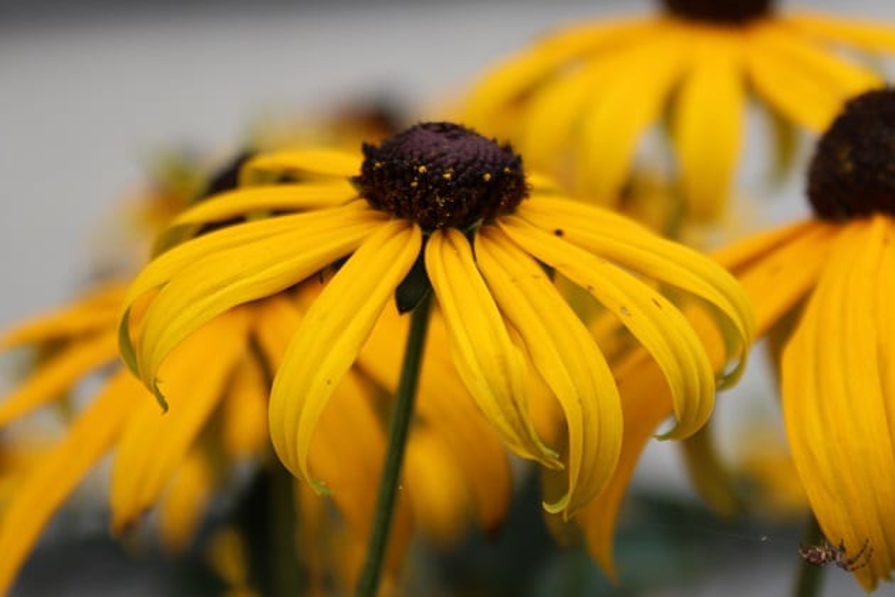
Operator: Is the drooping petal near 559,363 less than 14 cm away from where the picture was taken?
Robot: no
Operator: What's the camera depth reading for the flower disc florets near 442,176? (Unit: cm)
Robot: 28.7 cm
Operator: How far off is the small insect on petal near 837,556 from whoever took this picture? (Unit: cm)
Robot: 26.9 cm
